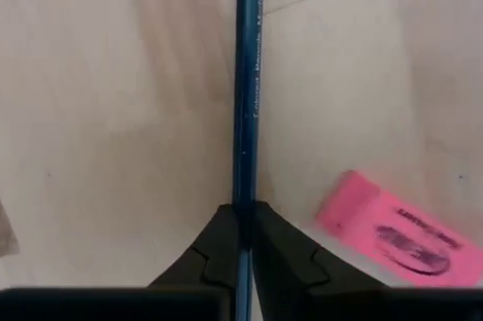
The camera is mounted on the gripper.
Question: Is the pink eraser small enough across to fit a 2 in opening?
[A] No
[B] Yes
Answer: [B] Yes

